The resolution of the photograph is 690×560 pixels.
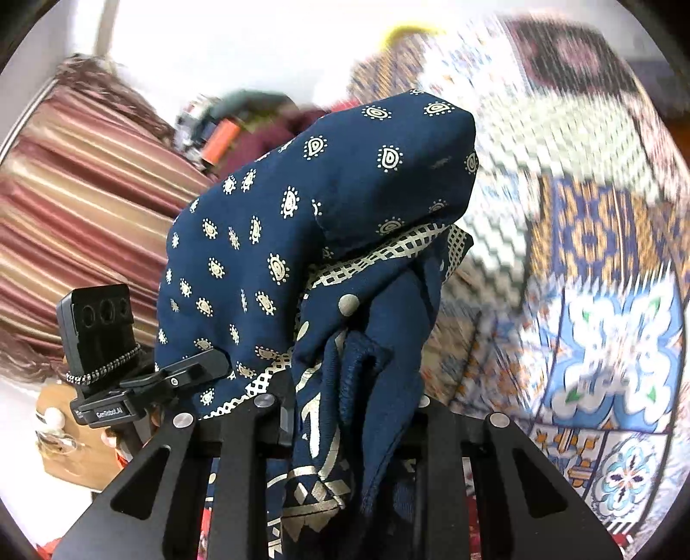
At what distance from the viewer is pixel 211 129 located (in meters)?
1.148

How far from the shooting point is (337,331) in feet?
0.261

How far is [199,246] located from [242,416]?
2.92 inches

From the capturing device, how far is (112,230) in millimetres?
1175

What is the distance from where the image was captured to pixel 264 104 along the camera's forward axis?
4.096 feet

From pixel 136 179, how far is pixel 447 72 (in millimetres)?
1742

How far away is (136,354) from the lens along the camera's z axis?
158mm

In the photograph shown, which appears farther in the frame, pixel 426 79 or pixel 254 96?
pixel 254 96

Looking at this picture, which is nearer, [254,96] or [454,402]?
[454,402]

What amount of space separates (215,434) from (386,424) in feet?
0.149

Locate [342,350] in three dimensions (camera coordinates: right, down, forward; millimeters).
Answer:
(2, 20, 77)

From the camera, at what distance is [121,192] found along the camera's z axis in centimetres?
117.7

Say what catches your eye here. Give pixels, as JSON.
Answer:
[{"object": "striped curtain", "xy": [86, 194]}]

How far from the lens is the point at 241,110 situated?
3.892ft

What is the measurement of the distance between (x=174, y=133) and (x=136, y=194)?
57.0 cm

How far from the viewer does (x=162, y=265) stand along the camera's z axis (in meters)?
1.390

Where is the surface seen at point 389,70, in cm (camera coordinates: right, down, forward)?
(9.9, -39.8, 36.8)

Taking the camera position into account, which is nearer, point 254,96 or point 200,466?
point 200,466
